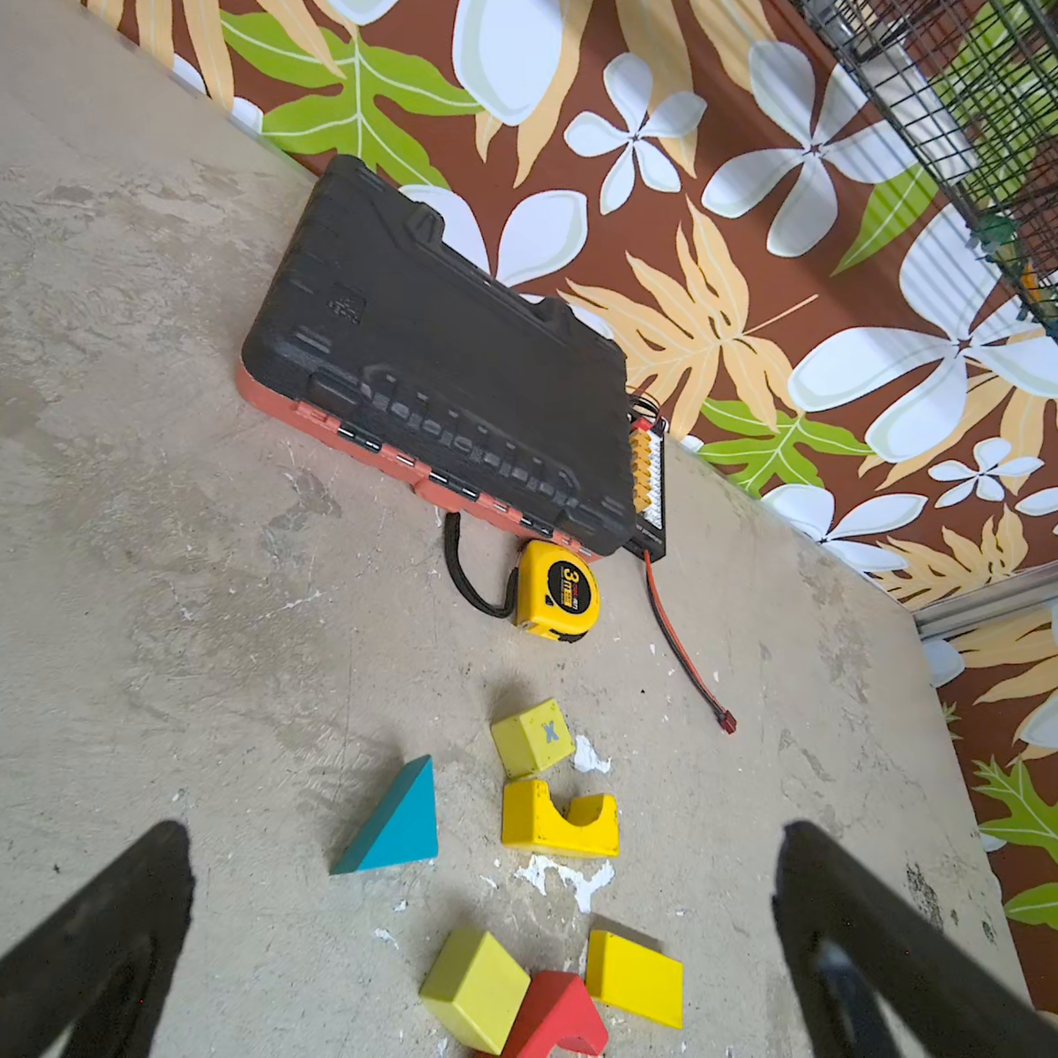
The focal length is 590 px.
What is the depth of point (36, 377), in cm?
28.0
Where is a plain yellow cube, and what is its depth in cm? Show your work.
Position in the image: (473, 989)
Opposite edges: (433, 966), (518, 1011)
Apparent size = sqrt((518 - 433)^2 + (1011 - 966)^2) = 96 px
True size ≈ 4.0 cm
Distance = focal length * true size / apparent size = 590 * 4.0 / 96 = 24.6 cm
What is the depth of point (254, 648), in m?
0.285
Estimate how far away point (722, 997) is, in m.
0.352
